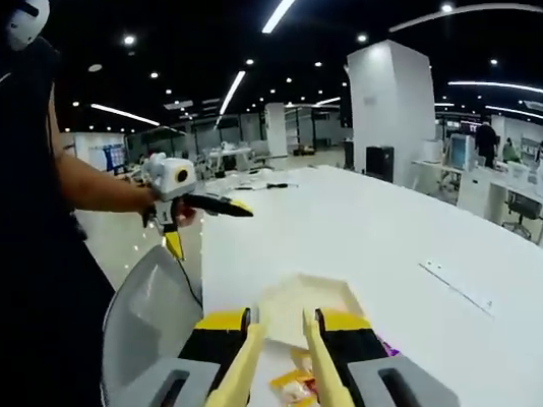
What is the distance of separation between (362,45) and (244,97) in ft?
12.901

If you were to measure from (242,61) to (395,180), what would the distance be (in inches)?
139.10

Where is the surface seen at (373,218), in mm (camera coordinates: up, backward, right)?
(-58, -822, 424)

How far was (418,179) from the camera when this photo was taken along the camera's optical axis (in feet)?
8.234

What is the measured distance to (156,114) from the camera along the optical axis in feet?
18.535

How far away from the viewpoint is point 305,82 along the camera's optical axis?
196.39 inches

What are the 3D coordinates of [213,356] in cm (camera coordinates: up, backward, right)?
(-5.6, -6.2, -2.2)

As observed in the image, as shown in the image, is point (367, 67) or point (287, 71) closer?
point (367, 67)

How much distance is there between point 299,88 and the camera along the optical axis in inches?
212.36

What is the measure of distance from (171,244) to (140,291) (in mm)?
170

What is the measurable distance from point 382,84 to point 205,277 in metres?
3.235

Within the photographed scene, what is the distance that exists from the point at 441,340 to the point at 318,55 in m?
4.498

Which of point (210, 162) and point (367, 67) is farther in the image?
point (210, 162)

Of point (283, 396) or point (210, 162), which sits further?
point (210, 162)

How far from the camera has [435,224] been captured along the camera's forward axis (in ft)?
2.261

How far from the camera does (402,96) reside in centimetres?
231.2

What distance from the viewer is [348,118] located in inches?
145.29

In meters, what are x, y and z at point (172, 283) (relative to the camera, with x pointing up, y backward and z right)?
(-0.188, -0.454, -0.241)

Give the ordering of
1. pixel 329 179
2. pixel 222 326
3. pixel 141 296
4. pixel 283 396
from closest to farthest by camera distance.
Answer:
pixel 222 326, pixel 283 396, pixel 141 296, pixel 329 179

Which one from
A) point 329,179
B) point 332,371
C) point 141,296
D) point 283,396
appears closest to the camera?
point 332,371

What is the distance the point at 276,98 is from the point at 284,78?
1.080m

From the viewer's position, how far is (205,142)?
20.589ft

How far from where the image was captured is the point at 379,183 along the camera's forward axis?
1.330m
